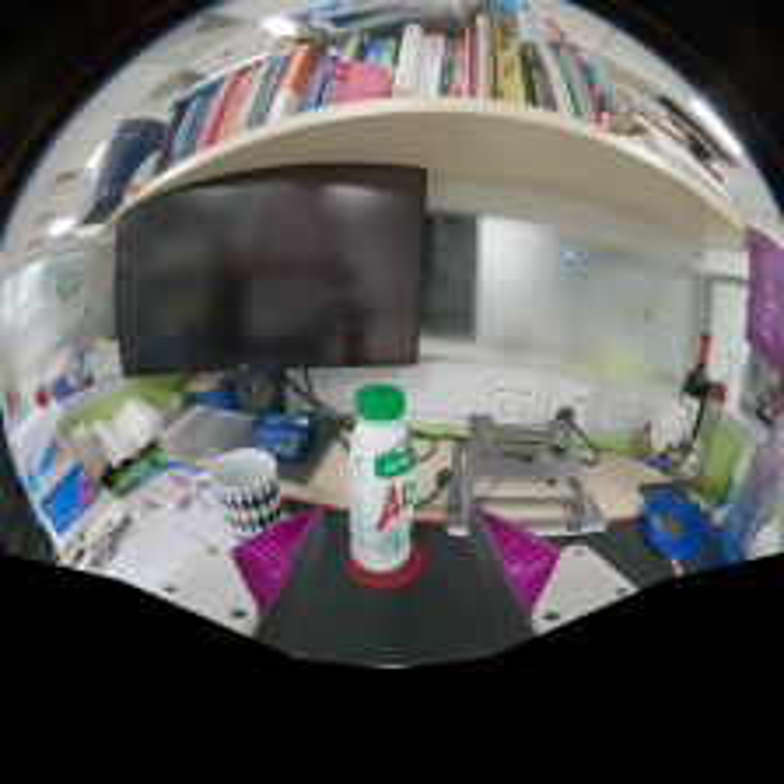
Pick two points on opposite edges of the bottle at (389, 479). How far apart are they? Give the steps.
Actual span ≈ 5.6 cm
Opposite edges: (351, 479), (414, 479)
Apparent span = 414 - 351 = 63 px
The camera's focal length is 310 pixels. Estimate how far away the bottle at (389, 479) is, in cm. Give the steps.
Depth = focal length · actual span / apparent span = 310 · 5.6 / 63 = 27.6 cm
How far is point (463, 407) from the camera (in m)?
0.549
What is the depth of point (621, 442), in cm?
49.4
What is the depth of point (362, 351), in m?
0.475
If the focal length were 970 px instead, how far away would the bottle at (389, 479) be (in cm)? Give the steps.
Depth = focal length · actual span / apparent span = 970 · 5.6 / 63 = 86.2 cm
